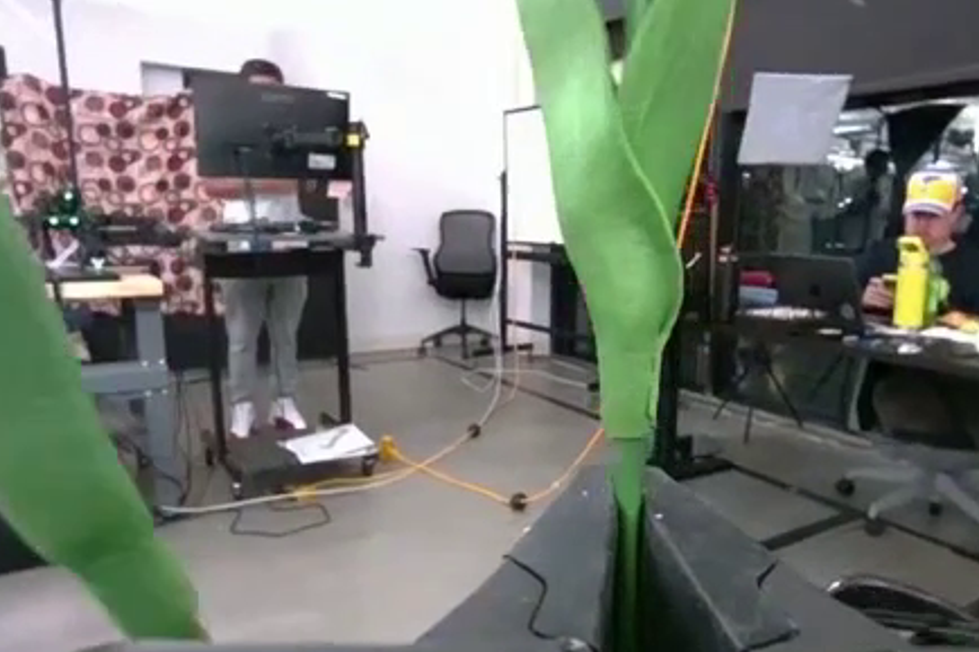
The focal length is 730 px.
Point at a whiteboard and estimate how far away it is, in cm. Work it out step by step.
Location: (533, 222)
Edge pixels: (521, 109), (536, 241)
Size in the image = √((536 - 521)² + (241 - 109)²) = 133 px
True size ≈ 80.5 cm
Depth = focal length × true size / size in the image = 730 × 80.5 / 133 = 441.8 cm
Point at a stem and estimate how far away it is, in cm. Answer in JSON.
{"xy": [628, 479], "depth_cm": 9.6}
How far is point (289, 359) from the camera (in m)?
3.061
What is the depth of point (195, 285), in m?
2.940
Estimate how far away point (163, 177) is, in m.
3.589
